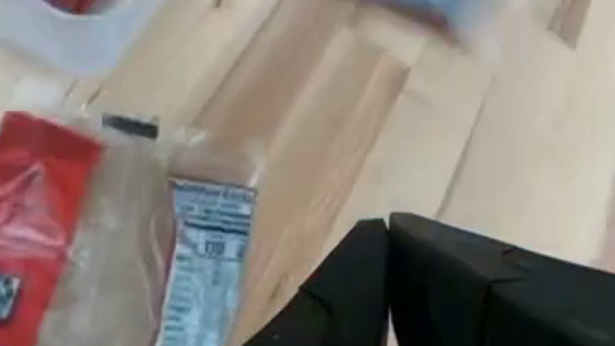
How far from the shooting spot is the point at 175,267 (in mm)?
252

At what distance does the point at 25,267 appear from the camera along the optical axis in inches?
9.14

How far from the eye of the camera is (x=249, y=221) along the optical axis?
0.268 m

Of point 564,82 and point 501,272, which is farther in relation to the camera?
point 564,82

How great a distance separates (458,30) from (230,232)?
0.590ft

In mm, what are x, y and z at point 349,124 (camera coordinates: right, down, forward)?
(21, -24, 300)

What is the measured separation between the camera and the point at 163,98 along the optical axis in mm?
272

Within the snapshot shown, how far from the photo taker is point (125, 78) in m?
0.269

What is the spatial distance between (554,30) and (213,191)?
0.241 m

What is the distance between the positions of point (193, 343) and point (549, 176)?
21.1cm

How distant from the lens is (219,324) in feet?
0.820

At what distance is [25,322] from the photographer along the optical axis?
0.227 meters

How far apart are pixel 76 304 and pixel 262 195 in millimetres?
88

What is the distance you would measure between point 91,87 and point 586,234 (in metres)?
0.266

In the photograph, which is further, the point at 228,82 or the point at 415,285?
the point at 228,82

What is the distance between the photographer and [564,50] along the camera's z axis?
364mm

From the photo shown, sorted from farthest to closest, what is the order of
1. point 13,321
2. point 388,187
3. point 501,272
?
point 388,187 > point 13,321 > point 501,272

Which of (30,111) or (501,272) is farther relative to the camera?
(30,111)

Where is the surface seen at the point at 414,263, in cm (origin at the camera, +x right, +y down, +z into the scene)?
(1.5, 1.3, 8.5)

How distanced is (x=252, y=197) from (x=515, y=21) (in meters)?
0.203

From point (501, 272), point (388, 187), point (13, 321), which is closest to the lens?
point (501, 272)

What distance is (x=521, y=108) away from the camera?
0.340 meters

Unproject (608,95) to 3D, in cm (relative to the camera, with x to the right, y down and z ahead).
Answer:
(18.9, -4.9, 36.6)
